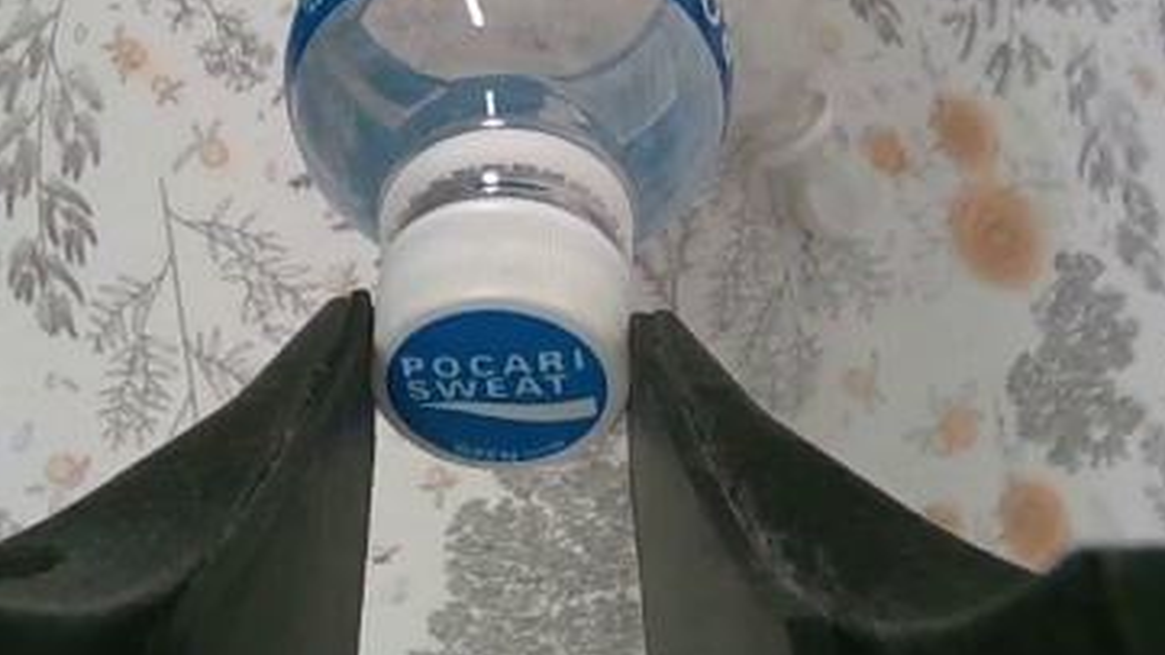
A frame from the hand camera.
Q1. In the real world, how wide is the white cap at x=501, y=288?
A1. It measures about 2.8 cm.

